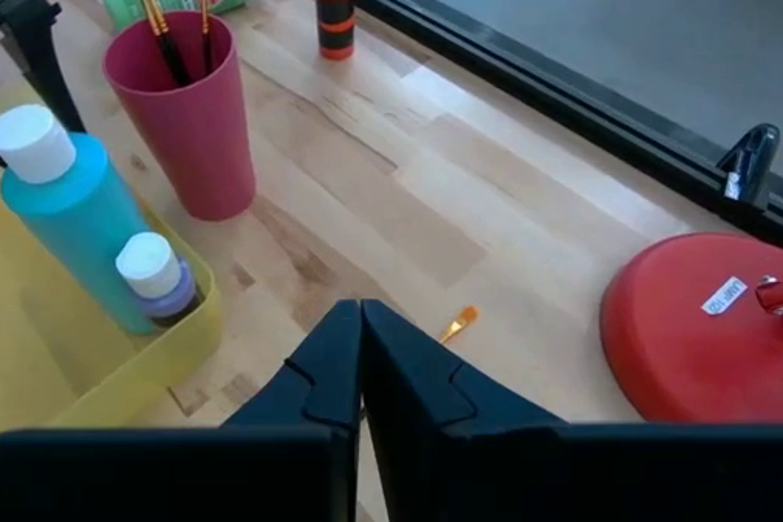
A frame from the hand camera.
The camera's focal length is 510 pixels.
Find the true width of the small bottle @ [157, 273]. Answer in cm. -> 2.8 cm
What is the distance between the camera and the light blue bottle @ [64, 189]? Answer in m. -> 0.218 m
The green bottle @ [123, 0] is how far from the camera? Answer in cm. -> 46.3 cm
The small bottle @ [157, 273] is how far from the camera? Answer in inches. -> 9.4 in
